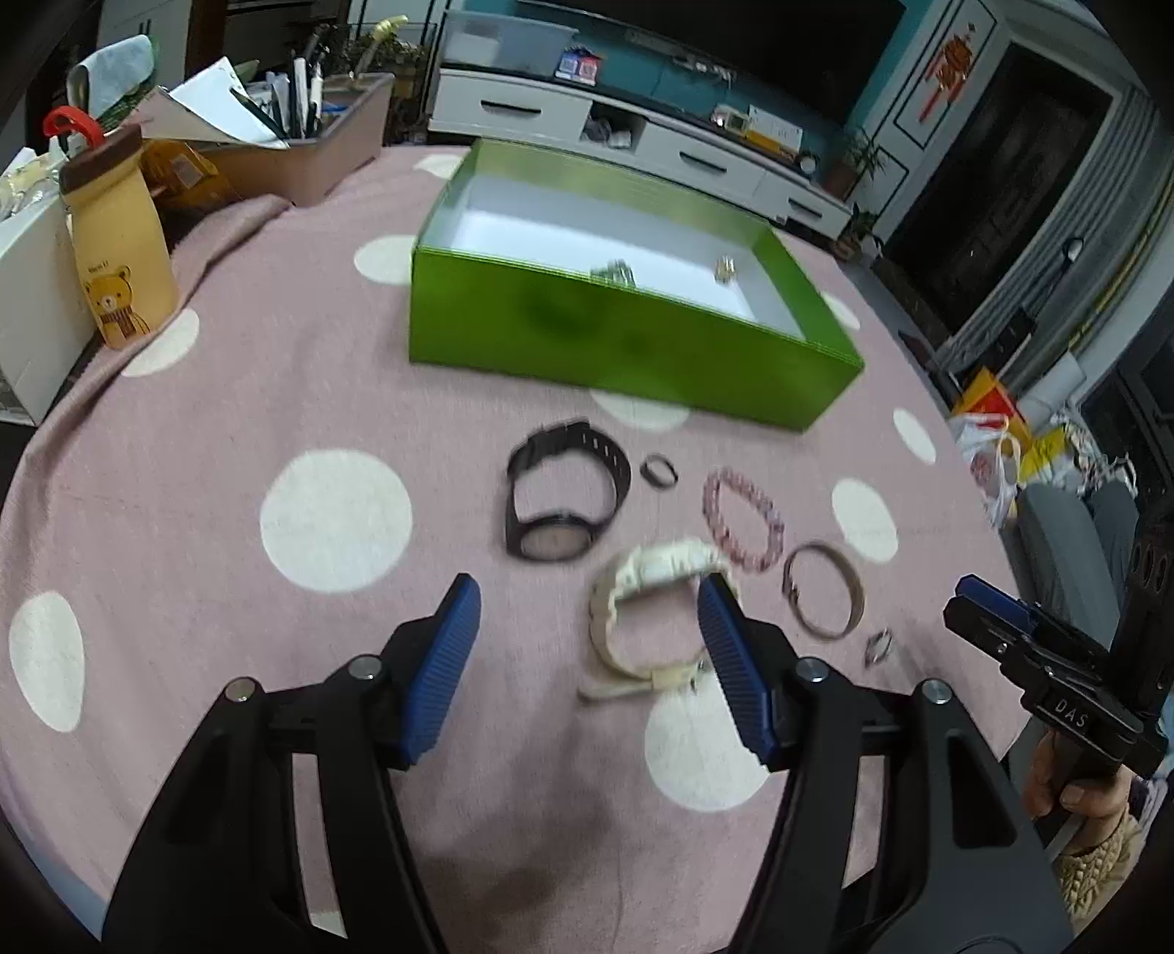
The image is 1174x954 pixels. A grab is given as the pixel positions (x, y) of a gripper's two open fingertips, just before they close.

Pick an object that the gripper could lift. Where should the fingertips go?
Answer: [[492, 449], [635, 525]]

